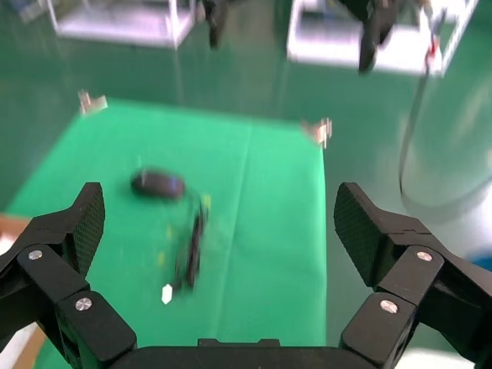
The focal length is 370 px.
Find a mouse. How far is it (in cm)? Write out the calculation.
Location: (158, 184)
Opposite edges: (131, 178), (185, 189)
Size in the image = √((185 − 131)² + (189 − 178)²) = 55 px
Actual size ≈ 10.3 cm
Distance = focal length × actual size / size in the image = 370 × 10.3 / 55 = 69.3 cm
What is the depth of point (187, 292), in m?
0.555
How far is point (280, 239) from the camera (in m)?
0.618
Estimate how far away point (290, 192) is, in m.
0.693
